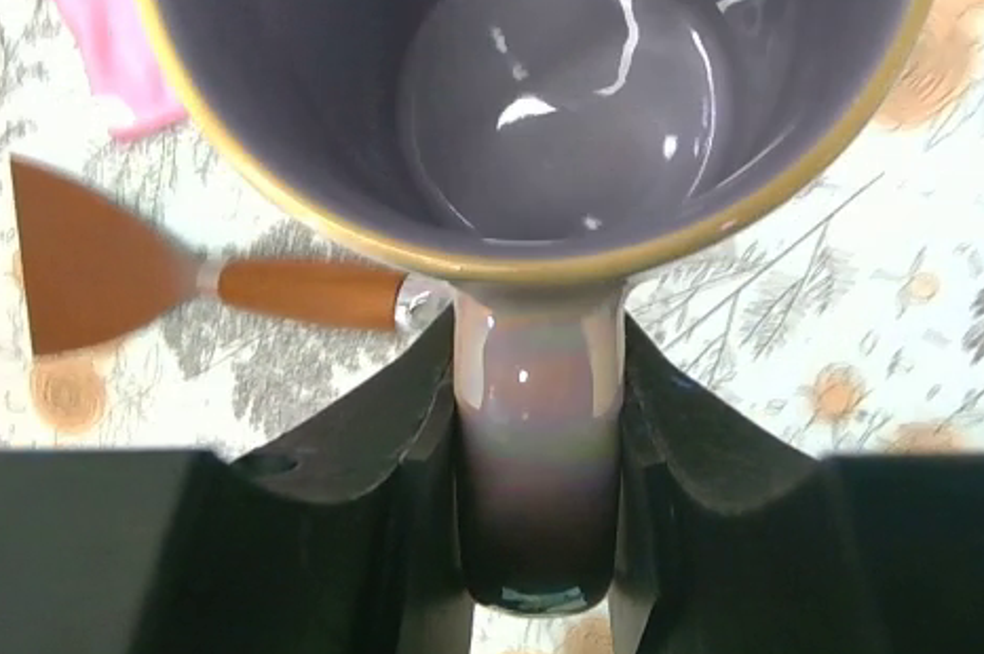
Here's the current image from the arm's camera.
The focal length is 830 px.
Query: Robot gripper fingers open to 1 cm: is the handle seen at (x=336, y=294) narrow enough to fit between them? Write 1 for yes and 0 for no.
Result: 0
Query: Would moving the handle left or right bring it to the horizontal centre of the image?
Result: right
